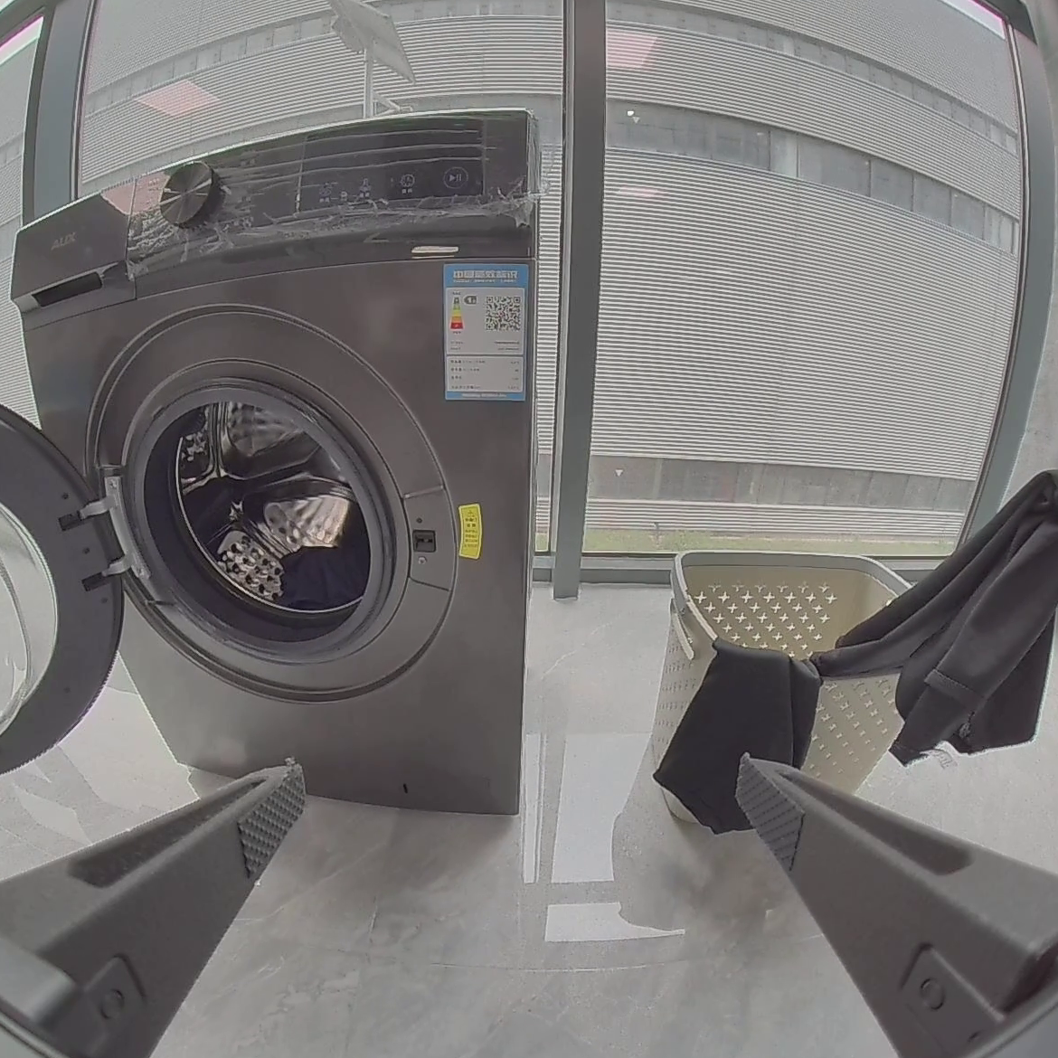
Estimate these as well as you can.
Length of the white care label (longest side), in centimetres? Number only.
10.7

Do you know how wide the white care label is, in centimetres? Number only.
6.6

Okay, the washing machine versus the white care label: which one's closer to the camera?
white care label

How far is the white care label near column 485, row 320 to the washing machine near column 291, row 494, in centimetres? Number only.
36.6

